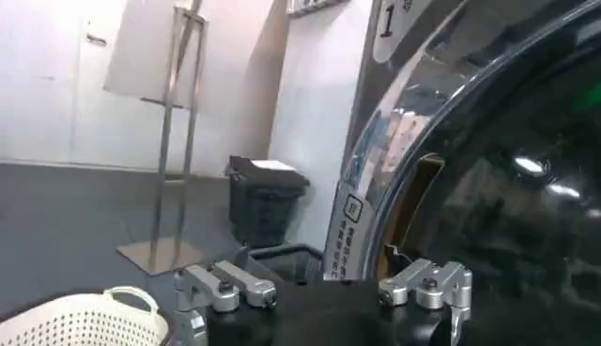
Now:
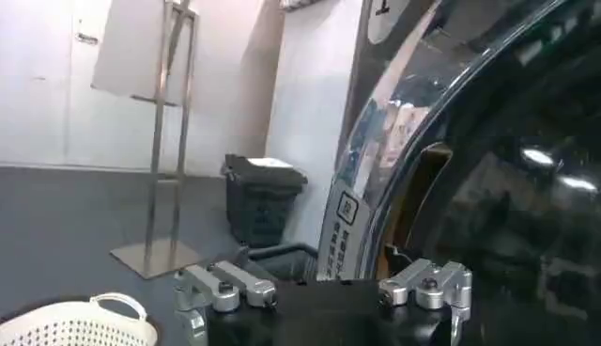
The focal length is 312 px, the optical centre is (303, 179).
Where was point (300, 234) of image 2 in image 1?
[302, 235]
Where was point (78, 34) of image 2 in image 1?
[86, 35]
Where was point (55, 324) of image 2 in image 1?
[71, 315]
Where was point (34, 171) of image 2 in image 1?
[41, 169]
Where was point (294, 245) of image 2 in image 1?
[296, 246]
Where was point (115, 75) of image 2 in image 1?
[127, 78]
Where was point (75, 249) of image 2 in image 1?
[83, 246]
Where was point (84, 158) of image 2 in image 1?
[89, 157]
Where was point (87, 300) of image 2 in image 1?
[101, 292]
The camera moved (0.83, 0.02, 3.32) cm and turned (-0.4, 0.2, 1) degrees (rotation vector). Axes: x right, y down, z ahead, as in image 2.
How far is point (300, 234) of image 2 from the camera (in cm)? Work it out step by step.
Match in image 1: (302, 235)
Lens distortion: small
Without the rotation = (302, 235) rotated by (0.4, -0.2, -1) degrees = (302, 233)
Parallax in x = 302 - 300 = 2 px, too small to triangulate
Depth by eye ≈ 173.7 cm
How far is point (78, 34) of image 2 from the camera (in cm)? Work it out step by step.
Match in image 1: (86, 35)
Lens distortion: small
Without the rotation = (86, 35) rotated by (0.4, -0.2, -1) degrees = (81, 36)
Parallax in x = 81 - 78 = 3 px, too small to triangulate
Depth by eye ≈ 261.4 cm
